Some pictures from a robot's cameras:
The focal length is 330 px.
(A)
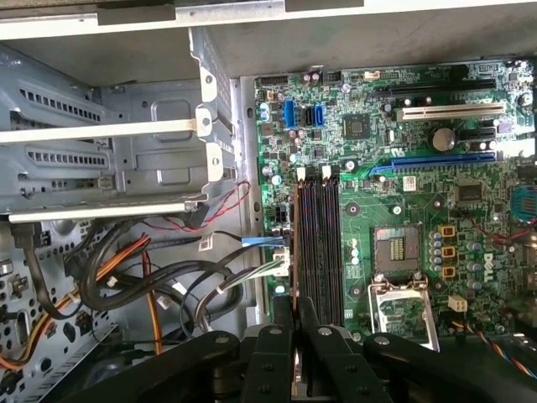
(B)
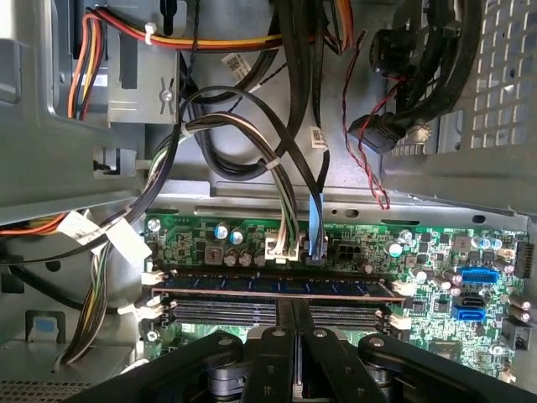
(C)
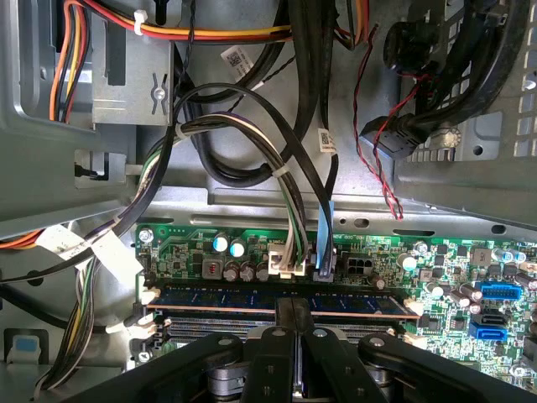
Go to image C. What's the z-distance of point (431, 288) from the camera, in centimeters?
roughly 19.0 centimetres

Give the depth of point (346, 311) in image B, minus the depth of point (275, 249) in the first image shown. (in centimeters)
-7.7 centimetres

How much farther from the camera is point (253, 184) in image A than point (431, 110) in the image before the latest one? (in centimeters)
17.1 centimetres

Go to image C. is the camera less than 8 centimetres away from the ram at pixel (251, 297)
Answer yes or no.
no

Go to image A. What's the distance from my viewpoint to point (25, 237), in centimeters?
roughly 16.9 centimetres

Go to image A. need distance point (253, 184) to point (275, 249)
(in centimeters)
roughly 6.3 centimetres

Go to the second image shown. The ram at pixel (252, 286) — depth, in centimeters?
roughly 18.5 centimetres

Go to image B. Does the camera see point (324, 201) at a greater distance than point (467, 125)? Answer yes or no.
yes

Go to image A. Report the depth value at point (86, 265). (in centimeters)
roughly 19.5 centimetres

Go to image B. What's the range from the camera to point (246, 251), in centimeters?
roughly 20.4 centimetres

